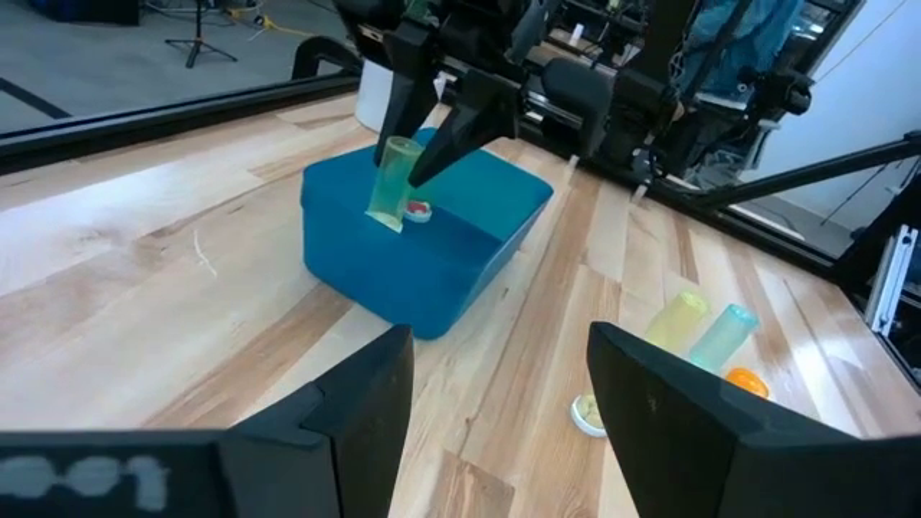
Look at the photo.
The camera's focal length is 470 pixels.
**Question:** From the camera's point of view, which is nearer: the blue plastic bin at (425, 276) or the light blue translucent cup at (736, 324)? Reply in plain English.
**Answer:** Pretty sure it's the blue plastic bin.

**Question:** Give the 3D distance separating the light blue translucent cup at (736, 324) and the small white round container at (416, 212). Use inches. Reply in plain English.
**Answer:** Estimated: 10.3 in.

